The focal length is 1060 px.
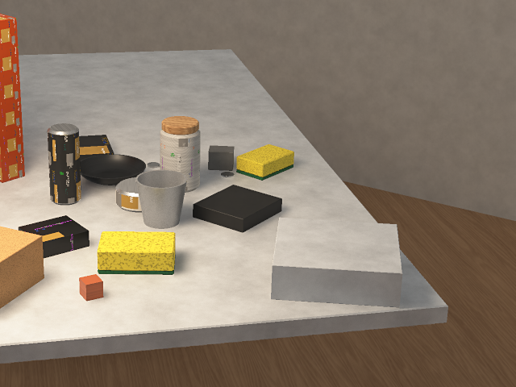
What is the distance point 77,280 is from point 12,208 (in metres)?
0.30

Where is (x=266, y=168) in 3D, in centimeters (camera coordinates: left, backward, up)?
(-1.6, -197.4, 4.7)

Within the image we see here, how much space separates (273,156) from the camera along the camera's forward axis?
200.2 centimetres

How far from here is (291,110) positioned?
4.26 metres

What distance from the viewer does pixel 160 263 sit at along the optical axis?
1.59 metres

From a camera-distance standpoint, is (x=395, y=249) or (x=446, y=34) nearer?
(x=395, y=249)

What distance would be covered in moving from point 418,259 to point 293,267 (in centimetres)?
212.7

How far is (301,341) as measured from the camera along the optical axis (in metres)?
3.04

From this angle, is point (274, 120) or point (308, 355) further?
point (308, 355)

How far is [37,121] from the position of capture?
2.26 meters

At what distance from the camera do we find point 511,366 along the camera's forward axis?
295.1cm

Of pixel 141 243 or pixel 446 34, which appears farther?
pixel 446 34

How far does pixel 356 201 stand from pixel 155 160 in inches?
16.43

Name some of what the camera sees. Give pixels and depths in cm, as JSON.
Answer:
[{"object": "jar", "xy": [181, 148], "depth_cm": 186.9}, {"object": "block", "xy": [221, 158], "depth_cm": 200.9}]

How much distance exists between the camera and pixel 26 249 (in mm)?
1517

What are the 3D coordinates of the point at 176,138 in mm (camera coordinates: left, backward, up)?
(142, -1862, 97)

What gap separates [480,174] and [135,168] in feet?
7.26

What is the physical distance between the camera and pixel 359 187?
4.18 m
